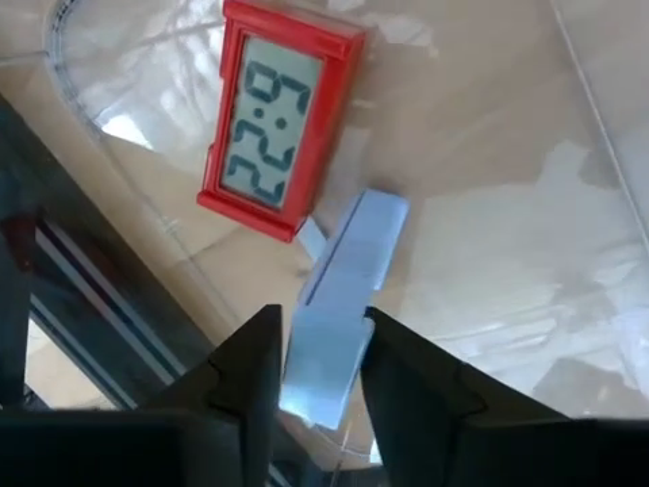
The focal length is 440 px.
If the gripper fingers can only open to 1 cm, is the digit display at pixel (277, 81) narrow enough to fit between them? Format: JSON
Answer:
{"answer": false}
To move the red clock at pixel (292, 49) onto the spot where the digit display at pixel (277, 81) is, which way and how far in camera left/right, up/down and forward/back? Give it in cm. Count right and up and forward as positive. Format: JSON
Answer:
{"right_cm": -0.4, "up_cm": -0.6, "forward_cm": 0.6}
